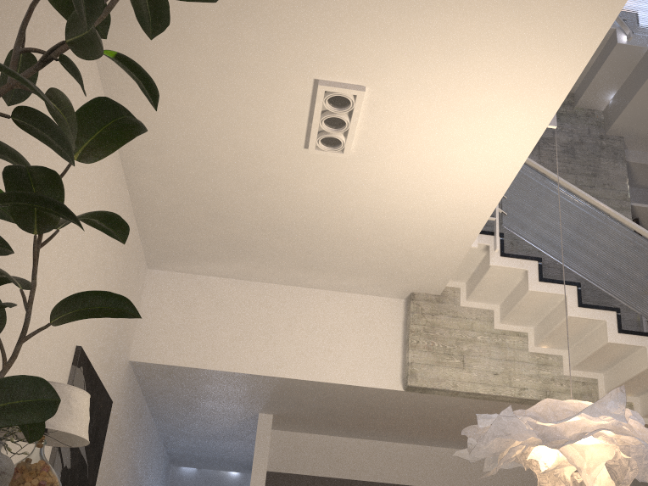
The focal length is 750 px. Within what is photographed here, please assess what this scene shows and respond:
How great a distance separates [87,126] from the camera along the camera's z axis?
5.68 ft

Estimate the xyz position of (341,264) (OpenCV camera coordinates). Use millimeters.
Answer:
(140, 171, 6004)

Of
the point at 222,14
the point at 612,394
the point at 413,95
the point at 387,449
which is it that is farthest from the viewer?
the point at 387,449

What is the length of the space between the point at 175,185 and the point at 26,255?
191 cm

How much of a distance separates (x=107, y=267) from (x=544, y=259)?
3.81m

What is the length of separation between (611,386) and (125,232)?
5127mm

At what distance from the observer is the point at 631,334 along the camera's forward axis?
547 centimetres

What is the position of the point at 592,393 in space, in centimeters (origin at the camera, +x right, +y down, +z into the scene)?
(222, 124, 613)

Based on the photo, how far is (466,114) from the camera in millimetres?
4192

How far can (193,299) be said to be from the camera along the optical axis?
6314 millimetres

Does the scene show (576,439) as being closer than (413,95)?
Yes

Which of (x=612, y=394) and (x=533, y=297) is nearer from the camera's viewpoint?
(x=612, y=394)

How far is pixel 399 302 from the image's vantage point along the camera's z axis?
6.51 m

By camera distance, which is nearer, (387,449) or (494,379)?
(494,379)

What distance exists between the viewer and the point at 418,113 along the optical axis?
13.8ft

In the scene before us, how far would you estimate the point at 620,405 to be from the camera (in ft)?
10.4

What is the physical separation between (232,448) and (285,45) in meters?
6.06

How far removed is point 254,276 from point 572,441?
3.70 m

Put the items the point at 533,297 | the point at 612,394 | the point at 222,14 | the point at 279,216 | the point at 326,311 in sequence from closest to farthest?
the point at 612,394
the point at 222,14
the point at 279,216
the point at 533,297
the point at 326,311

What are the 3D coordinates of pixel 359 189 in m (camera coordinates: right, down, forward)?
(0.23, -0.35, 4.98)

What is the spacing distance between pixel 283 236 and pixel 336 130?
1.47 metres

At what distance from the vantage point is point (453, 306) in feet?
20.8

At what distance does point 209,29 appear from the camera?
12.4ft
